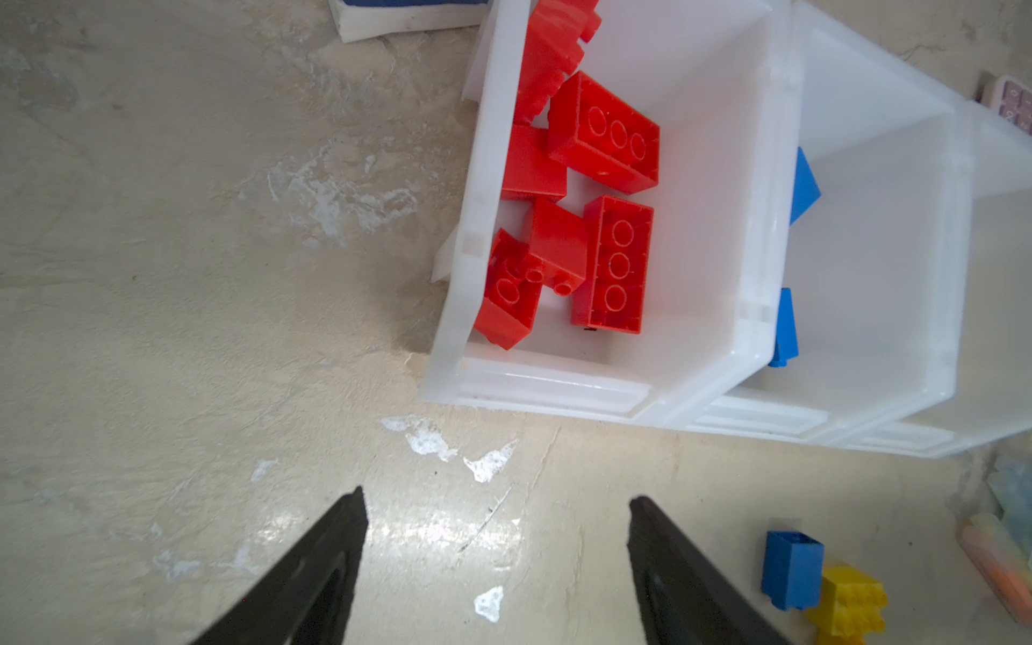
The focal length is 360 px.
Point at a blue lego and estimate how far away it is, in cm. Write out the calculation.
Location: (793, 560)
Edges: (764, 569), (821, 574)
Size in pixels = sqrt((821 - 764)^2 + (574 - 569)^2) = 57 px
Actual size: about 3.6 cm
Distance from the camera = focal length * actual size / size in pixels = 360 * 3.6 / 57 = 22.7 cm
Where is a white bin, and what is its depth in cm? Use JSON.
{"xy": [696, 59], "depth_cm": 17.2}
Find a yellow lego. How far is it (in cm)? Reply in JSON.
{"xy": [847, 614], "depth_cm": 24.2}
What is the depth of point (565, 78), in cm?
15.4
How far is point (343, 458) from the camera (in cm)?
17.2
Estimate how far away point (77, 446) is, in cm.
14.5
